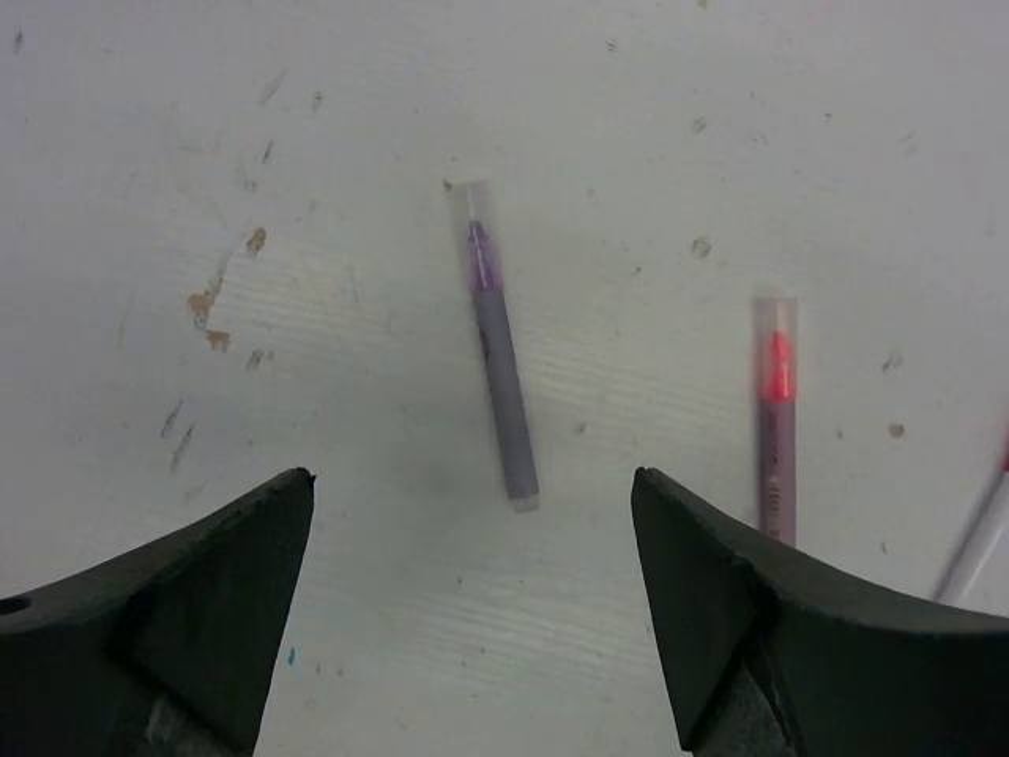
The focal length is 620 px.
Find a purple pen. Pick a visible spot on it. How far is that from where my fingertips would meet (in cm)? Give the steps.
Where the fingertips would meet: pixel (480, 485), depth ~ 14.8 cm
Purple pen: pixel (475, 216), depth ~ 22.7 cm
Forward = object depth - fingertip depth = 22.7 - 14.8 = 7.9 cm
Right of the fingertips ~ -0.6 cm
Down from the fingertips ~ -8.6 cm
Straight-line distance = sqrt(forward**2 + right**2 + down**2) = sqrt(7.9**2 + (-0.6)**2 + (-8.6)**2) = 11.7 cm
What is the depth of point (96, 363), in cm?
21.6
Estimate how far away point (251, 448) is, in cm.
22.2
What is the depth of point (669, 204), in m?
0.234
